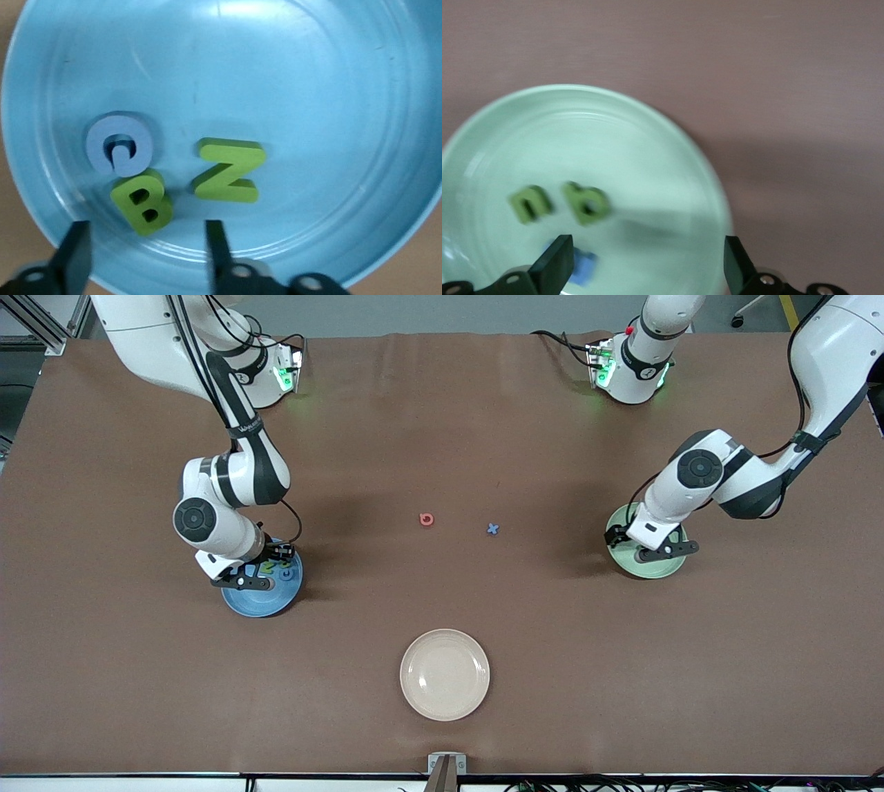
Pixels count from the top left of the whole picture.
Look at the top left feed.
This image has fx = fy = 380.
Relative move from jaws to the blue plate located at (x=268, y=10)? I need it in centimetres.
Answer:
5.4cm right, then 9.9cm up, then 1.6cm forward
